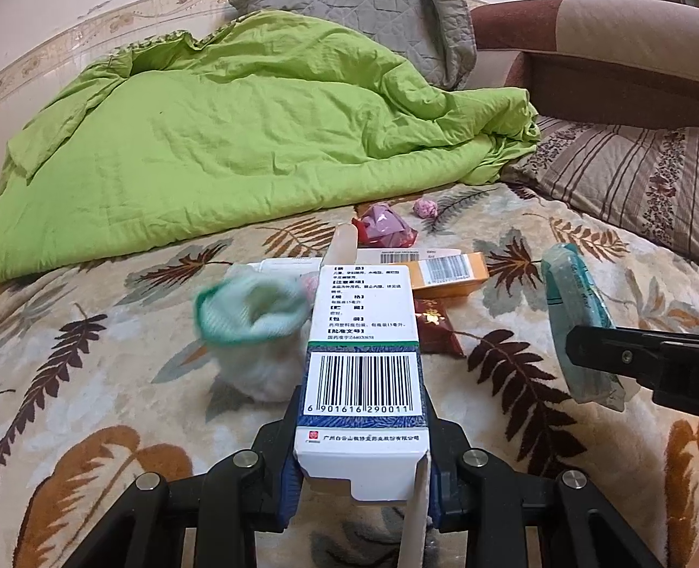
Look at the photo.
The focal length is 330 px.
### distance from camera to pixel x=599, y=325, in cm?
It's 12.1 centimeters away.

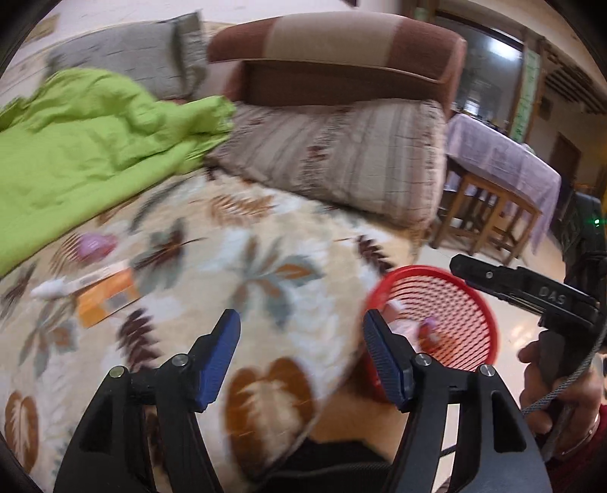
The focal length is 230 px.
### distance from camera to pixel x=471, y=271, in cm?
It's 15.3 centimeters away.

